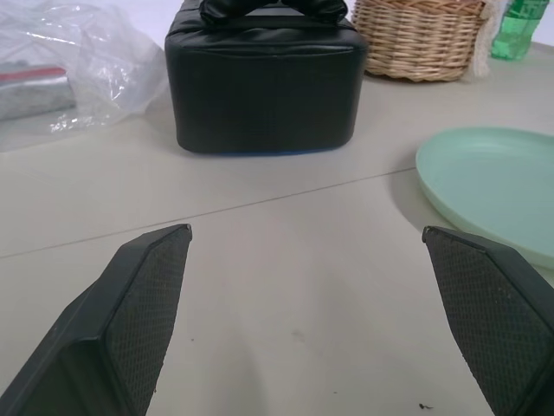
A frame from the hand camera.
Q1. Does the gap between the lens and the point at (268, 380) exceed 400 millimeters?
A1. nope

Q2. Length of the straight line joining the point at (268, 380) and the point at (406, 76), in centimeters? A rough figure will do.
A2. around 48 centimeters

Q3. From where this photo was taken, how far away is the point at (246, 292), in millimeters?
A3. around 211 millimeters

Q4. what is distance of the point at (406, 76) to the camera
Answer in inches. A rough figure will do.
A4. around 20 inches

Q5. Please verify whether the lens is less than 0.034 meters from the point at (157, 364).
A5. nope

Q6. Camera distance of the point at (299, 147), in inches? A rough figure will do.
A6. around 14 inches

